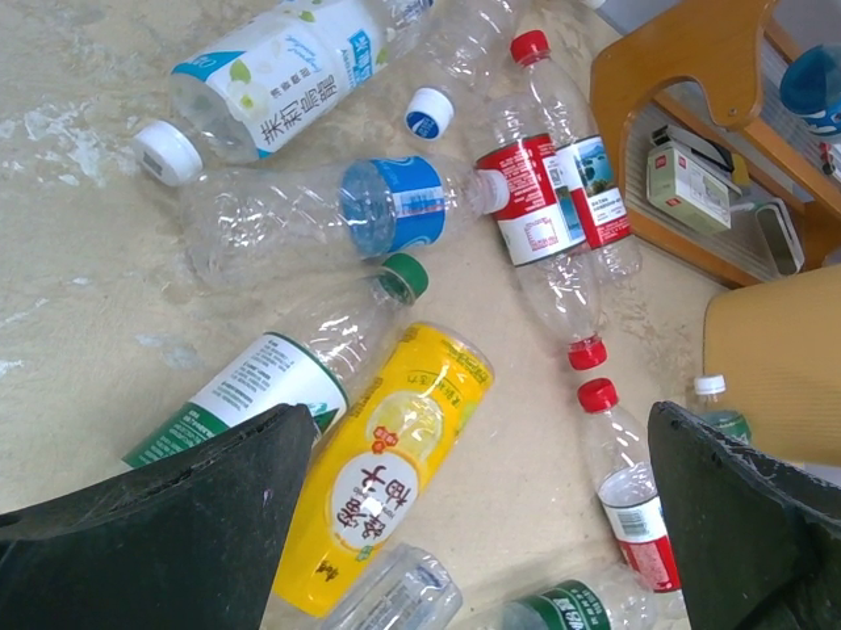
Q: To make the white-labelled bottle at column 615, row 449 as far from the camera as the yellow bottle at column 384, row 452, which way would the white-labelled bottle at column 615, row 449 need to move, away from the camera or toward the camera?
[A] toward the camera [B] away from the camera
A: [A] toward the camera
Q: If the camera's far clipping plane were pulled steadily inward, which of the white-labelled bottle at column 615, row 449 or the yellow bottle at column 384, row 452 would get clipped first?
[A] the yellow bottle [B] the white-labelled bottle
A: [B] the white-labelled bottle
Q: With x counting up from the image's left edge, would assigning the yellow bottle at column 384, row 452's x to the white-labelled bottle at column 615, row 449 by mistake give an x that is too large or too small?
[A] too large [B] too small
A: [B] too small
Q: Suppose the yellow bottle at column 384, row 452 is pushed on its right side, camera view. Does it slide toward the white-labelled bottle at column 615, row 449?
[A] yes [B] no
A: [B] no
